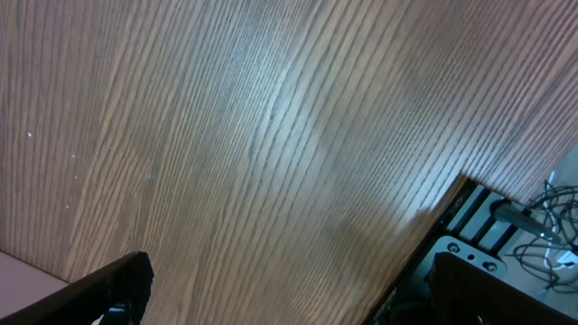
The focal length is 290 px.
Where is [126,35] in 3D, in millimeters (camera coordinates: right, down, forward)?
(-160, -127, 292)

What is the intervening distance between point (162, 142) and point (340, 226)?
21.2 cm

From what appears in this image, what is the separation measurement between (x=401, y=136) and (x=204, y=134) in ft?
0.646

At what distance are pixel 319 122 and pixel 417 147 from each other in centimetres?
9.6

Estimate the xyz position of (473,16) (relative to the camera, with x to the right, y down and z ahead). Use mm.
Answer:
(156, -120, 241)

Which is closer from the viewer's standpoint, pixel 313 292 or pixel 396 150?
pixel 396 150

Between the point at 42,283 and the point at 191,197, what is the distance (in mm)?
251

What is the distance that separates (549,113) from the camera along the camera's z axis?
25.1 cm

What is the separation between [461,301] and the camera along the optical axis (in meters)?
0.077

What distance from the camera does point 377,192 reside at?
0.294 m

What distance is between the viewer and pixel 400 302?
28.5cm

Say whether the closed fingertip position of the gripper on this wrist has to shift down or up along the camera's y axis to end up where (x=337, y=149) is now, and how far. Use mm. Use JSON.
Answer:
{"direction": "up", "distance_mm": 47}

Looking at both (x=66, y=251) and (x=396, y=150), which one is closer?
(x=396, y=150)

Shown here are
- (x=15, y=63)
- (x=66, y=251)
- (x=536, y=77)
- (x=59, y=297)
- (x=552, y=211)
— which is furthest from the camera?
(x=66, y=251)

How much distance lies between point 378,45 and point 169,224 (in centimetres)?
29.5

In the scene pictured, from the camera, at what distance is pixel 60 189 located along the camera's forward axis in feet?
1.171

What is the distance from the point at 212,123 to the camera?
0.993ft

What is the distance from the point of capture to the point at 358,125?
0.280m

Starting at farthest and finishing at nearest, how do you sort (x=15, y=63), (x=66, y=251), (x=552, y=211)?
(x=66, y=251) → (x=15, y=63) → (x=552, y=211)

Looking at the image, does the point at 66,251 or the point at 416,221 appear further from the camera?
the point at 66,251

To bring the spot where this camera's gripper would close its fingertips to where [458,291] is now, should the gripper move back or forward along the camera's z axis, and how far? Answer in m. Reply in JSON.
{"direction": "back", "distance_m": 0.017}

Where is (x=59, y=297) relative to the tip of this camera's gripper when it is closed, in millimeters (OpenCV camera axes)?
(-50, -5, -30)

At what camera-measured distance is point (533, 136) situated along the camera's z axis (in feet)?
0.845

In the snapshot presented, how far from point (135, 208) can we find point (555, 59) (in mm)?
440

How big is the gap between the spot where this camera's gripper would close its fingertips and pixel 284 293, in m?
0.278

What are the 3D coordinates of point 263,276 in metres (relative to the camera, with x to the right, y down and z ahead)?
(-0.027, 0.135, 0.343)

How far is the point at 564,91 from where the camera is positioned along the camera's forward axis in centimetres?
24.5
